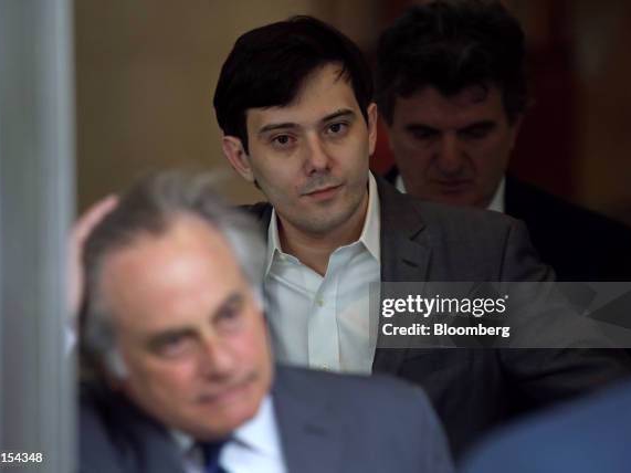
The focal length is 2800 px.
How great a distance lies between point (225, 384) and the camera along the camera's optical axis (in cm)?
401

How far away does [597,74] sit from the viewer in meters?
8.57

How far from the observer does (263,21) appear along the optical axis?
218 inches

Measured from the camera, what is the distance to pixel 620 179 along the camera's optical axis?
835 centimetres

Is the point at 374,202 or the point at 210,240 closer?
the point at 210,240

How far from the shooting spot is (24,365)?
3829 mm

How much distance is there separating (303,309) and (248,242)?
57.2 inches

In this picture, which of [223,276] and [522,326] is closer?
[223,276]

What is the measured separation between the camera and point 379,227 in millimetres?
5828

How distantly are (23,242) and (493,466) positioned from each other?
102cm

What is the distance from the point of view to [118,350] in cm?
407

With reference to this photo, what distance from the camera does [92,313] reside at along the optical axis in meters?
4.06

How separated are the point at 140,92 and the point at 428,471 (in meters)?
1.12

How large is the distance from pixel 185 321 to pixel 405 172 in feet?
9.08

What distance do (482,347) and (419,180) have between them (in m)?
1.08

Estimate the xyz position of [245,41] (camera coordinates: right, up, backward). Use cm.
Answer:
(-14, 38, -549)

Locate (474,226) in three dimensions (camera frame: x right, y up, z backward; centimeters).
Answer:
(34, 2, -596)

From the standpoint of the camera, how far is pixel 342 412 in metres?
4.37

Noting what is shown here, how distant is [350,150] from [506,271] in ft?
1.59

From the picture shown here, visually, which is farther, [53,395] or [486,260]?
[486,260]

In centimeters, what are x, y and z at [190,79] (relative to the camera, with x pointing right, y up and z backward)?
(-24, 30, -541)
